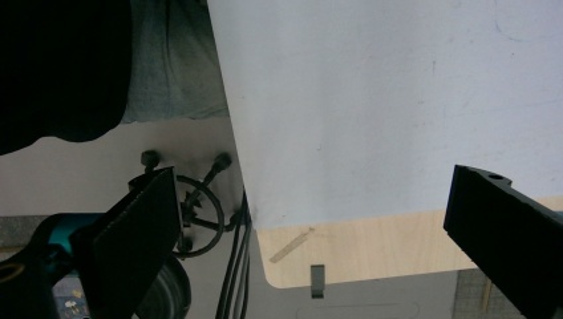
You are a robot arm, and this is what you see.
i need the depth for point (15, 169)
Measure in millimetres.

1157 millimetres.

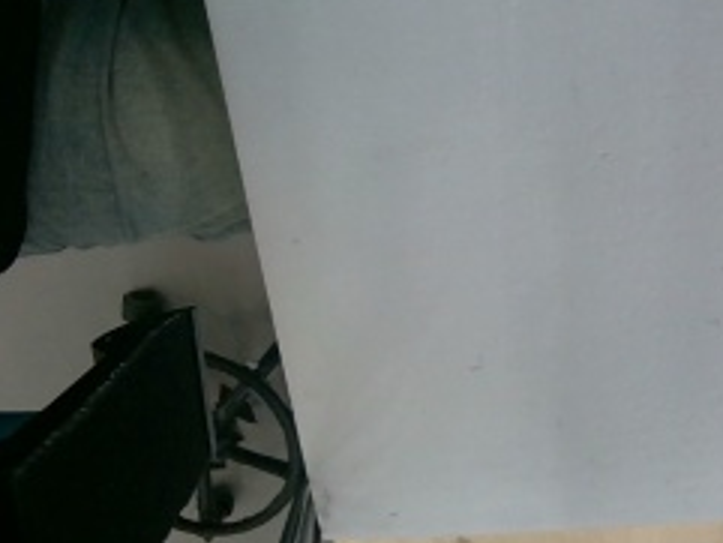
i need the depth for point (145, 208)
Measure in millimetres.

438 millimetres.

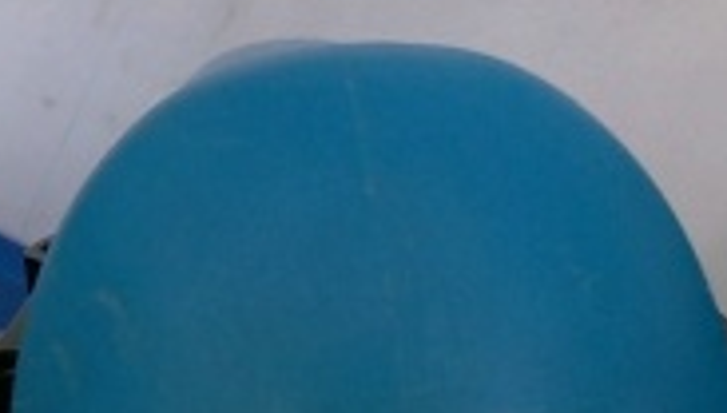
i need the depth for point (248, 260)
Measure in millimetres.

75 millimetres.

